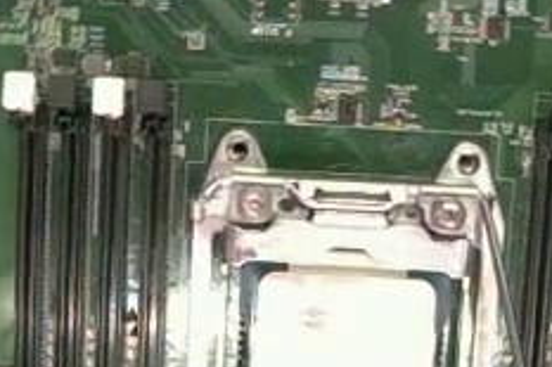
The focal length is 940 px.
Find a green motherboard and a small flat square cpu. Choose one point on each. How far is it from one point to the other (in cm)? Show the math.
Green motherboard: at (524, 10), depth ≈ 22.6 cm
Small flat square cpu: at (339, 356), depth ≈ 22.7 cm
Difference in the image plane ≈ 9.5 cm
Depth difference = 22.7 - 22.6 = 0.1 cm
Distance = √(difference in the image plane² + depth difference²) = √(9.5² + 0.1²) = 9.5 cm
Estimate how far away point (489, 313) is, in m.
0.232
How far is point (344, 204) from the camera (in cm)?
22.6
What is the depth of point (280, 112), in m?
0.230
